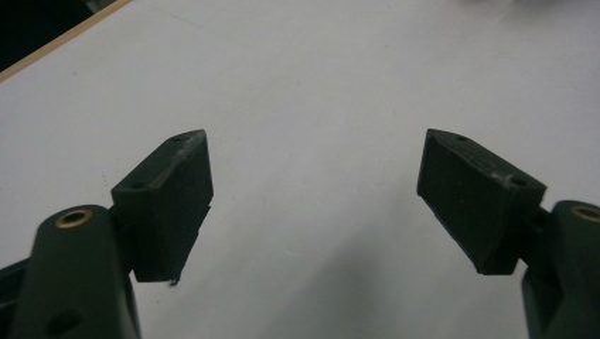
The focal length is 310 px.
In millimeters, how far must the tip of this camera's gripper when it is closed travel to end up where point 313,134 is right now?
72

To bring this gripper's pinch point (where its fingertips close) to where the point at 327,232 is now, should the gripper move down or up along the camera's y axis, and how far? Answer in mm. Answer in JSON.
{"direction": "down", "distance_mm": 34}

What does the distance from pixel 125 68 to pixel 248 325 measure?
10.08 inches

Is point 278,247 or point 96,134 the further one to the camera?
point 96,134

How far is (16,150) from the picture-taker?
9.54 inches

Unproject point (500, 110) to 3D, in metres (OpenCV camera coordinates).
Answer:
(0.103, -0.030, 0.156)

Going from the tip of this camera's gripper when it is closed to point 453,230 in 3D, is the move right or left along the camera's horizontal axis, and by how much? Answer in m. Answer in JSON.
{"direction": "right", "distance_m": 0.042}

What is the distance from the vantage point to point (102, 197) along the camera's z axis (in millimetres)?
190

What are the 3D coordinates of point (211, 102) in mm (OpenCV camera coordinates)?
(-63, -48, 217)

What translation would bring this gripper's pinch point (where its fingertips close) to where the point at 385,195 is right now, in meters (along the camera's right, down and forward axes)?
(0.036, 0.017, 0.038)

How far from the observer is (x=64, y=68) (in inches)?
12.07

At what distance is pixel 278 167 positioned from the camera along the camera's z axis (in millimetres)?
170

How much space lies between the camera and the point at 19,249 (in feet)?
0.60

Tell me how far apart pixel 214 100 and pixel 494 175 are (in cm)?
18.5

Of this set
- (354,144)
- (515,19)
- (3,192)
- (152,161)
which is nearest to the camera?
(152,161)

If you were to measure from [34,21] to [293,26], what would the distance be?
56.22 inches

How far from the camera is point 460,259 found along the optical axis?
122 millimetres

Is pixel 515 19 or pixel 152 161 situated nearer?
pixel 152 161

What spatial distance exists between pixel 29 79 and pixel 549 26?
0.44 meters

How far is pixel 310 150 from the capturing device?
172mm

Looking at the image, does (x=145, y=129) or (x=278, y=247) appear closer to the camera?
(x=278, y=247)

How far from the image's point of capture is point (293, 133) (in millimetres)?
182

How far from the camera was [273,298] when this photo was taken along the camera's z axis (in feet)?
0.43

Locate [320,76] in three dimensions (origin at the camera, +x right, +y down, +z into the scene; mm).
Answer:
(14, -62, 205)

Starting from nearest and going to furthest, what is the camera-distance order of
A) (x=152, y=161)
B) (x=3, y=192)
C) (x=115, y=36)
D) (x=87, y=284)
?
(x=87, y=284) → (x=152, y=161) → (x=3, y=192) → (x=115, y=36)

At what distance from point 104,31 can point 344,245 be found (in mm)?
358

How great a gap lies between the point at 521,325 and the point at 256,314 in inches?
3.85
